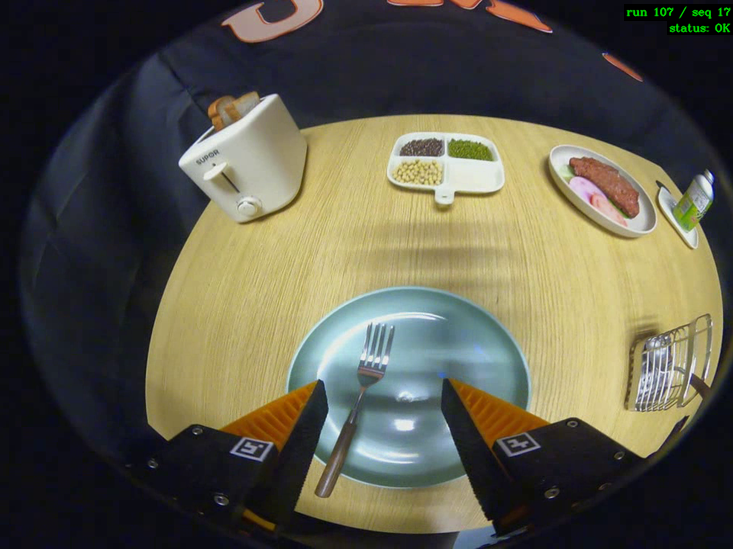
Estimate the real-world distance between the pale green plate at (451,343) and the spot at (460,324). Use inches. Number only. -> 0.8
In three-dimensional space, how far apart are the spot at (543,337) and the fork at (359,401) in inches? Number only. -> 7.2
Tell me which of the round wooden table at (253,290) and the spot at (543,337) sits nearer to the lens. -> spot at (543,337)
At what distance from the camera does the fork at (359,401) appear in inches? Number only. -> 7.5
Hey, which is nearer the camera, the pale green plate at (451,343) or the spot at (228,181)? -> pale green plate at (451,343)
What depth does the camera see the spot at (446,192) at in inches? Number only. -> 10.5
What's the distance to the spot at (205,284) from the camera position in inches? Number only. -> 12.9
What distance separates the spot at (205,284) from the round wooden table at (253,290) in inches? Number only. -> 4.4
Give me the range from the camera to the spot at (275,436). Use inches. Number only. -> 3.0
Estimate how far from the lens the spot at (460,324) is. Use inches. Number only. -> 8.0
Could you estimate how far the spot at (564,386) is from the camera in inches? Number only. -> 6.1
